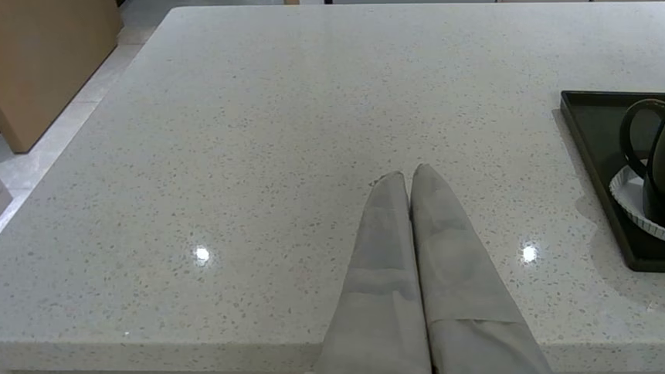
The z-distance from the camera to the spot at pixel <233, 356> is 334 mm.
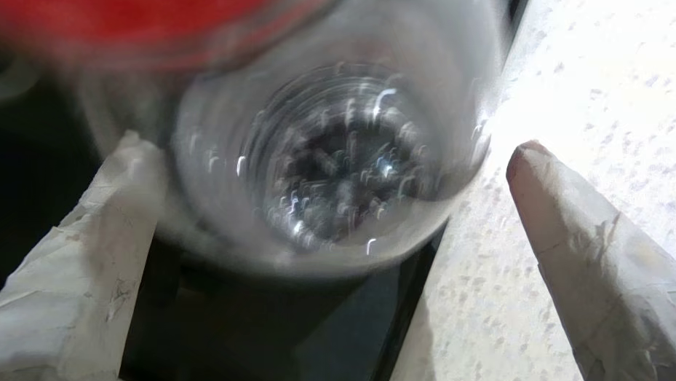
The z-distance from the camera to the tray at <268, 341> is 200 mm.
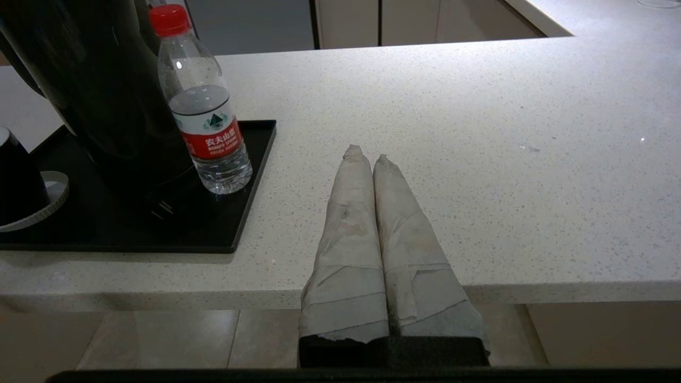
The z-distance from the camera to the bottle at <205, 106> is 344 mm.
